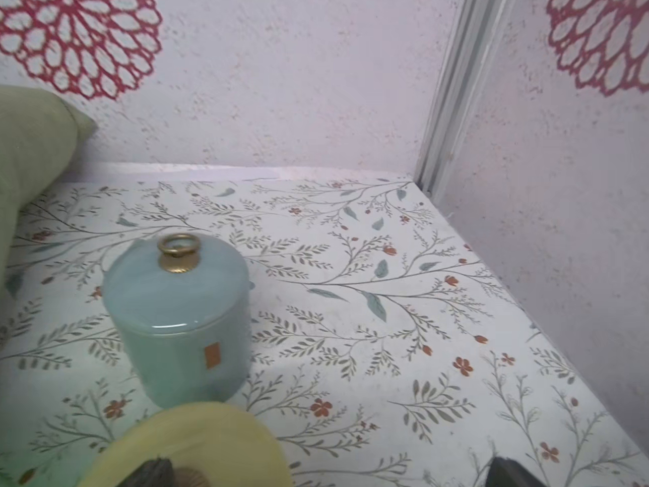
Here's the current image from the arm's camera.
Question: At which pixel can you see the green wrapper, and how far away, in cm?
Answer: not visible

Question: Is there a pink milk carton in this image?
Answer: no

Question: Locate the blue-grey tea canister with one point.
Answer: (x=178, y=317)

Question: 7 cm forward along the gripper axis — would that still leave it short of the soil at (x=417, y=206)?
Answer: can't see any soil

